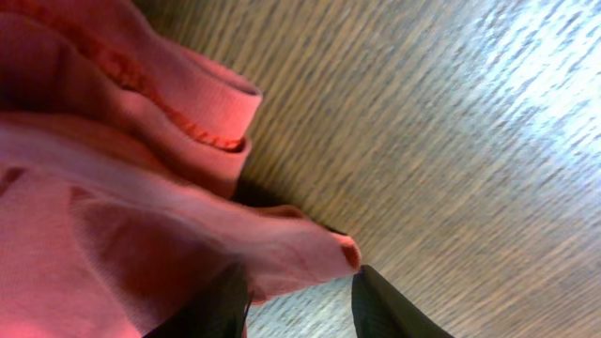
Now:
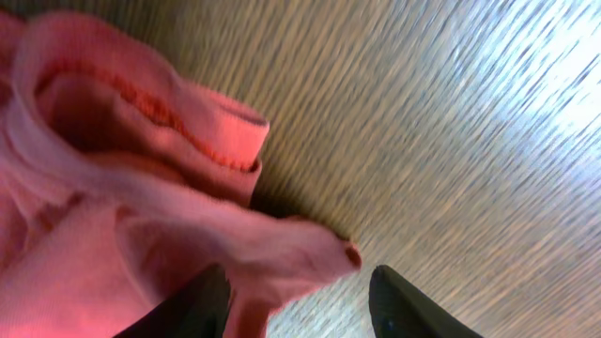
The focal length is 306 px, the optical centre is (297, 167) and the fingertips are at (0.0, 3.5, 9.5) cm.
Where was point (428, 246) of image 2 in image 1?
[435, 246]
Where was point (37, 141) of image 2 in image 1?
out of view
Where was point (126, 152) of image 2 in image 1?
[83, 120]
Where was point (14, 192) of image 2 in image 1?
out of view
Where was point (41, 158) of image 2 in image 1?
out of view
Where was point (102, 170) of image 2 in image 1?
[51, 139]
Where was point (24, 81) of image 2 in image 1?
out of view
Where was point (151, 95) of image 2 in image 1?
[116, 51]
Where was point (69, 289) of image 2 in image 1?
[20, 282]
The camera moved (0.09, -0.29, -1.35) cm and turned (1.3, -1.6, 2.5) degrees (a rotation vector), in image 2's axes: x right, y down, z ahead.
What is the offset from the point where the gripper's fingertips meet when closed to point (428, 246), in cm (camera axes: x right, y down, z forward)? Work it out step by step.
In image 1: (435, 246)
Lens distortion: small
With the camera's turn undone = (435, 246) rotated by (-1.3, 1.6, -2.5) degrees = (450, 248)
Disparity in x = 450 - 428 = 22 px
Pixels from centre = 450 - 297 = 153 px
Depth = (focal length × move right - pixels from centre × move ahead) / disparity = (306 × 0.09 - 153 × (-1.35)) / 22 = (27.54 - (-206.55)) / 22 = 234.09 / 22 = 10.6 cm
Right of the camera = (x - centre x) × depth / focal length = (428 - 297) × 10.6 / 306 = 4.5 cm
Down from the camera = (y - centre y) × depth / focal length = (246 - 167) × 10.6 / 306 = 2.7 cm
From the fingertips = (right, down, depth) - fingertips = (4.5, 2.7, 10.6) - (0.0, 3.5, 9.5) = (4.5, -0.8, 1.1) cm
Is that point where the fingertips would close? maybe
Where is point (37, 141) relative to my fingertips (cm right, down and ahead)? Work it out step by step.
In image 1: out of view, so can't triangulate
Depth ≈ 8.1 cm
Right of the camera = (x - centre x) × depth / focal length = (37 - 297) × 8.1 / 306 = -6.9 cm
Down from the camera = (y - centre y) × depth / focal length = (141 - 167) × 8.1 / 306 = -0.7 cm
From the fingertips = (right, down, depth) - fingertips = (-6.9, -0.7, 8.1) - (0.0, 3.5, 9.5) = (-6.9, -4.2, -1.4) cm
Is that point where the fingertips would close? no
